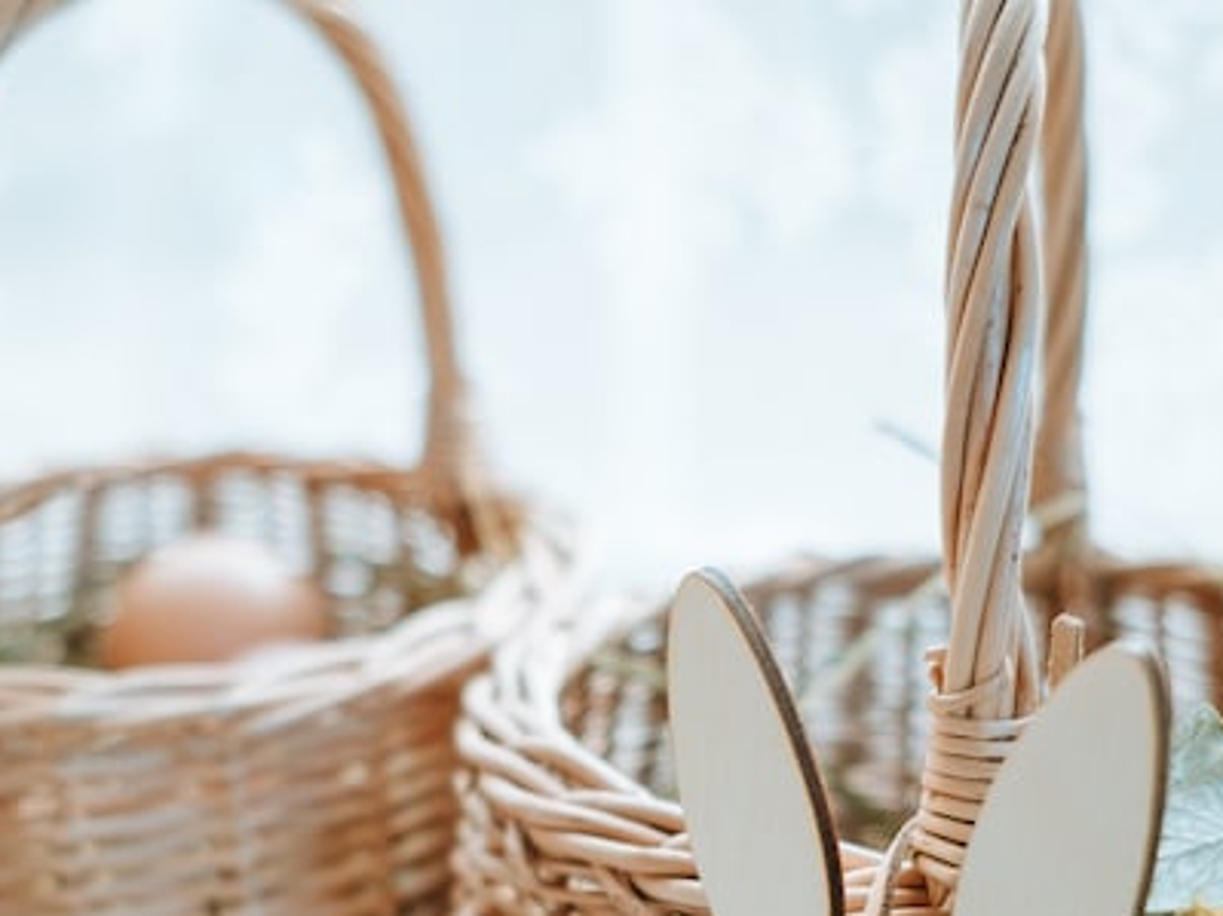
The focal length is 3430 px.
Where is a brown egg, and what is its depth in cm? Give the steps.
Position in the image: (209, 605)
Edges: (108, 620), (320, 592)
Size in pixels = √((320 - 108)² + (620 - 592)²) = 214 px
Actual size ≈ 5.4 cm
Distance from the camera = focal length · actual size / size in pixels = 3430 · 5.4 / 214 = 86.6 cm
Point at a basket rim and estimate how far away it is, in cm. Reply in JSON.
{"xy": [654, 822], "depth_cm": 62.0}
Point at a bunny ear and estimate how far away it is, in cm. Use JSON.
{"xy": [1059, 865], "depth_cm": 54.4}
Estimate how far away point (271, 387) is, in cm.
112.6
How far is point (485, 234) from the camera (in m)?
1.10
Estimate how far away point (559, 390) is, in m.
1.15
